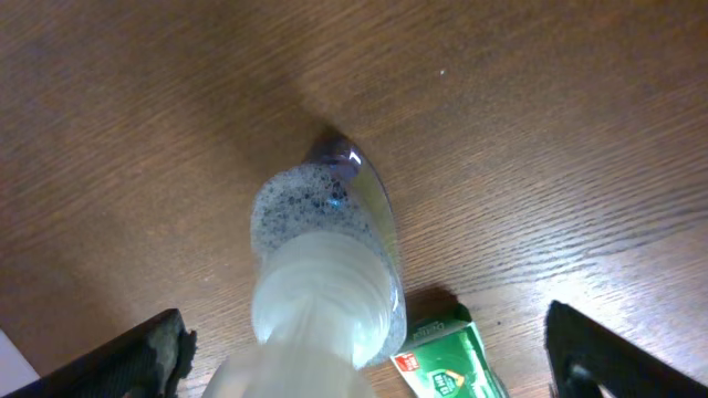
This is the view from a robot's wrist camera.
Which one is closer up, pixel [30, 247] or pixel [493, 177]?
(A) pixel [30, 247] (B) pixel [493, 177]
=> B
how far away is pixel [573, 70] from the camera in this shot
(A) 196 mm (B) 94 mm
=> A
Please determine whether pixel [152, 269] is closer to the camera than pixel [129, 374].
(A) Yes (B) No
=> B
